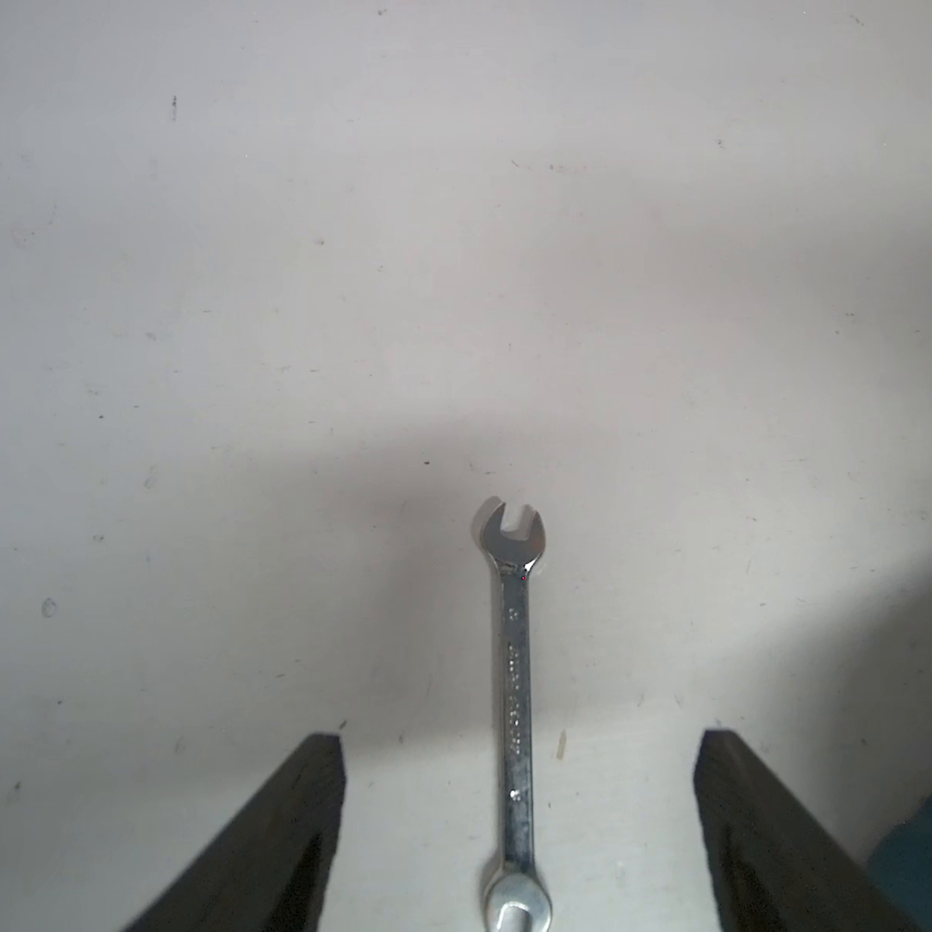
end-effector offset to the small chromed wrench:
3 mm to the left, then 89 mm down, then 20 mm forward
